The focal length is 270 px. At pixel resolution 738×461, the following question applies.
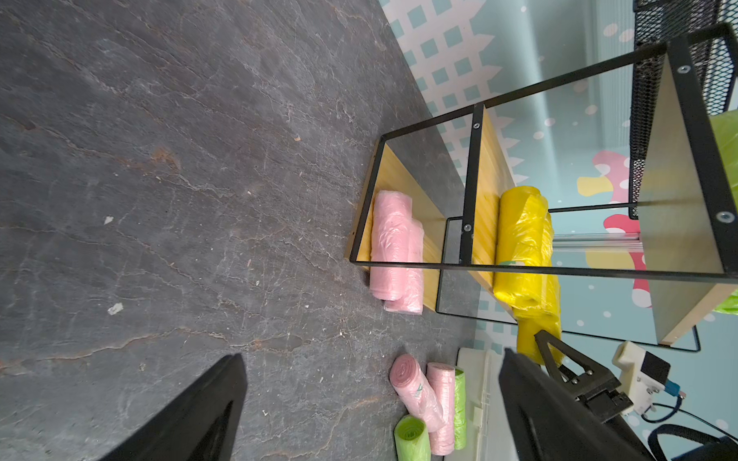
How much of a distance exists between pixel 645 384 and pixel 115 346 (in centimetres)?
55.3

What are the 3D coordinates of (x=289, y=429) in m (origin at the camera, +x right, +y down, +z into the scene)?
(-0.085, 0.200, 0.304)

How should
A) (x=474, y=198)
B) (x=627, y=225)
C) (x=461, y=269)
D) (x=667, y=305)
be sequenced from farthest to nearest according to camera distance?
(x=627, y=225)
(x=667, y=305)
(x=474, y=198)
(x=461, y=269)

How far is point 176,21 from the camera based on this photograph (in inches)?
9.00

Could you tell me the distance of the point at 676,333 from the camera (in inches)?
12.05

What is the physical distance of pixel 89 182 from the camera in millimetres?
186

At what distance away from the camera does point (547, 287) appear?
0.365 m

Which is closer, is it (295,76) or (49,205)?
(49,205)

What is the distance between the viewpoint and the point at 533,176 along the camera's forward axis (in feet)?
2.358

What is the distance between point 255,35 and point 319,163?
0.477 feet

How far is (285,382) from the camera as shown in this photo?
0.302 metres

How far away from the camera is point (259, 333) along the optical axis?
0.281m

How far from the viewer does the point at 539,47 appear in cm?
48.4

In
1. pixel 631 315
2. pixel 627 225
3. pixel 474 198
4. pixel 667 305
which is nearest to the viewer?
pixel 474 198

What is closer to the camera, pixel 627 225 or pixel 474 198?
pixel 474 198

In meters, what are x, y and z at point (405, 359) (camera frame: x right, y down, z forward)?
(0.061, 0.198, 0.460)

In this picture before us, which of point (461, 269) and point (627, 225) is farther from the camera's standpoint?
point (627, 225)

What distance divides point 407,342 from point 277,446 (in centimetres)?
26.9

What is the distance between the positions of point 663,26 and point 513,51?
0.792 ft

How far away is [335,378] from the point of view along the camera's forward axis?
360 mm

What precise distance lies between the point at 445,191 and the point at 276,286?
0.499 metres

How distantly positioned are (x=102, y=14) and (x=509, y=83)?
0.618 meters

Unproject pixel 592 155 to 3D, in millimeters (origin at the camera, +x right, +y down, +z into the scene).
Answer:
(512, -162, 618)
